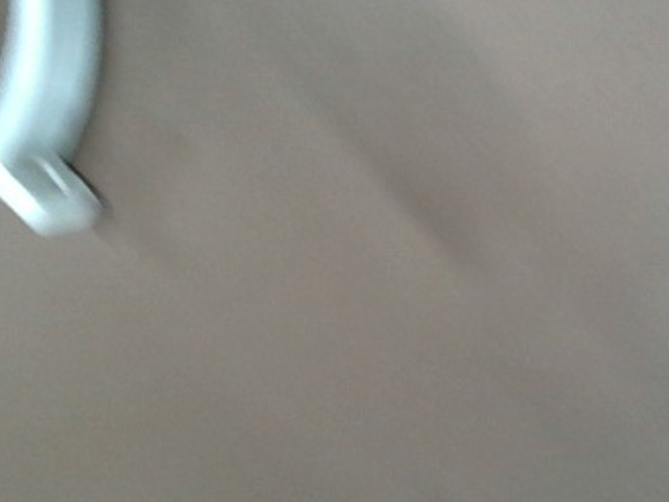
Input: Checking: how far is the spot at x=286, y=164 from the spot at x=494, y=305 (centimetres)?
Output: The distance is about 7.6cm.
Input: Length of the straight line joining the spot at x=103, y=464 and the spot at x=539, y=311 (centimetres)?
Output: Looks like 16.2cm.
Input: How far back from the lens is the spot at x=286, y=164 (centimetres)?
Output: 24.1cm or so.
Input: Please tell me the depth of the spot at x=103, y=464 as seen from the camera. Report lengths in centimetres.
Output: Roughly 28.8cm.
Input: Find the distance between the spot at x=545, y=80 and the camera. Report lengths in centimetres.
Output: It's 21.7cm away.
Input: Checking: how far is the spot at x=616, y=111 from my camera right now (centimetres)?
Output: 21.4cm, roughly.
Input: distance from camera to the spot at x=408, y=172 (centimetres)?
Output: The spot at x=408, y=172 sits about 23.3cm away.
